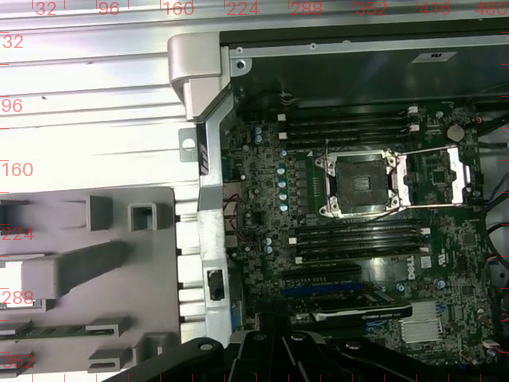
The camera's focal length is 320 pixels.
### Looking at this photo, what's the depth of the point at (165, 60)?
380 mm

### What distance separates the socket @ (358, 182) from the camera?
358 mm

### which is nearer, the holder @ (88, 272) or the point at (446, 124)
the holder @ (88, 272)

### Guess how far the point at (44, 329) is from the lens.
353 mm

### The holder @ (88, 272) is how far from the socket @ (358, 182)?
291 mm

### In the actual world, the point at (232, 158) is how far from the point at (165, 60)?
149 mm

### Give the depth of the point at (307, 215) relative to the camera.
358 mm

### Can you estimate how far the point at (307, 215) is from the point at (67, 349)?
316 mm

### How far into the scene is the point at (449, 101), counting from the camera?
367 mm

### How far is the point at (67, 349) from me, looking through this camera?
359 mm

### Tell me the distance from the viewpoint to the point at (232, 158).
360 mm

